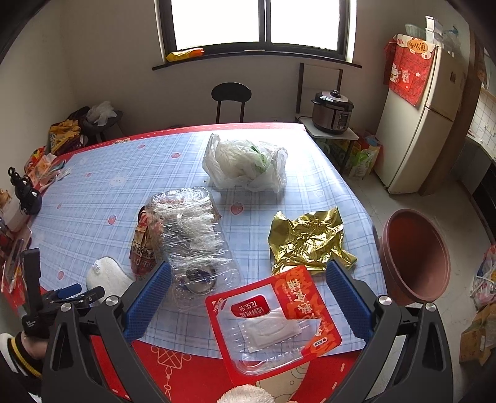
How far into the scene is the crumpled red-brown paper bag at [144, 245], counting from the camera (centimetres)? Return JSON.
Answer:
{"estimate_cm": 24.9}
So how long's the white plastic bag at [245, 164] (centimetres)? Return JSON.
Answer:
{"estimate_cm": 17.7}
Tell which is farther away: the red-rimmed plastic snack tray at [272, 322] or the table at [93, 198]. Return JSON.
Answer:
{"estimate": "table"}
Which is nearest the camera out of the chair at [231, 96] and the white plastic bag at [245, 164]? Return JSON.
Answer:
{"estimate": "white plastic bag"}
